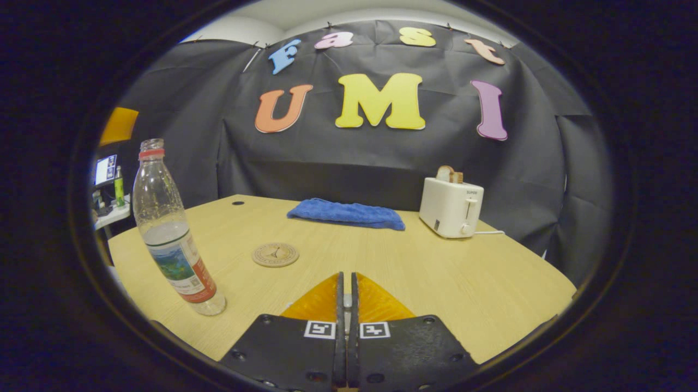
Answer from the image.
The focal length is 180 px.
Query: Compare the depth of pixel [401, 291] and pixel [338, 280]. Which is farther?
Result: Between pixel [401, 291] and pixel [338, 280], the more distant from the lens is pixel [401, 291].
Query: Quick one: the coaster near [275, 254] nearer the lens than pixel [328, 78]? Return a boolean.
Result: True
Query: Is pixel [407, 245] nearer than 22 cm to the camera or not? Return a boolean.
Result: False
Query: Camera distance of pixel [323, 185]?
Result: Relative to the camera, pixel [323, 185] sits at a depth of 70.0 cm.
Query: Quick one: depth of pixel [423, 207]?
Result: Pixel [423, 207] sits 56.2 cm from the camera.
